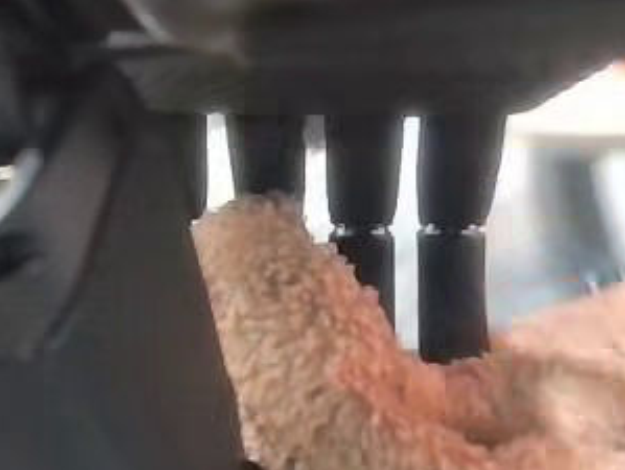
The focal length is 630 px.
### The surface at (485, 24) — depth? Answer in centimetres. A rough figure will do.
6 cm

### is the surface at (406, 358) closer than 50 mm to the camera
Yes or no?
No

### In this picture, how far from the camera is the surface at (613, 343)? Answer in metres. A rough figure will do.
0.08 m

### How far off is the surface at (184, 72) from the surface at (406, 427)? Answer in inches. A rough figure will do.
2 in

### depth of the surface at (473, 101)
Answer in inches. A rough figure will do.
3 in

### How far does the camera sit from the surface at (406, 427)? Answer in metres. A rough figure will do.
0.08 m

